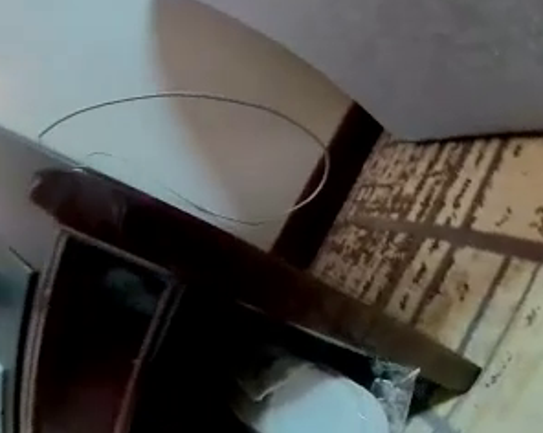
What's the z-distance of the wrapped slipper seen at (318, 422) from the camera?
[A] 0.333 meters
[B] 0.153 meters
B
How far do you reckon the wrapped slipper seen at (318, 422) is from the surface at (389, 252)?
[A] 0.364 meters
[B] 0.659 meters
A
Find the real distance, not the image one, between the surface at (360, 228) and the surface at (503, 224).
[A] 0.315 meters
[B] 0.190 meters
A
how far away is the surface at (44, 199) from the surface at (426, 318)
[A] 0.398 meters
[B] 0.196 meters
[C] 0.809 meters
A
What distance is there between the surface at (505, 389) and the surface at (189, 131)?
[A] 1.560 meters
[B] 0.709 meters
B
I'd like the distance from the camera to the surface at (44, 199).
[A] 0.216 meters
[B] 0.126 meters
B
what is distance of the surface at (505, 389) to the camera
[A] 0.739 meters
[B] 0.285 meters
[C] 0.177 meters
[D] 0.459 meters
C
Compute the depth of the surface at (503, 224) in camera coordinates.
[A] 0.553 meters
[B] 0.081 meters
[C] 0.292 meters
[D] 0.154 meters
C
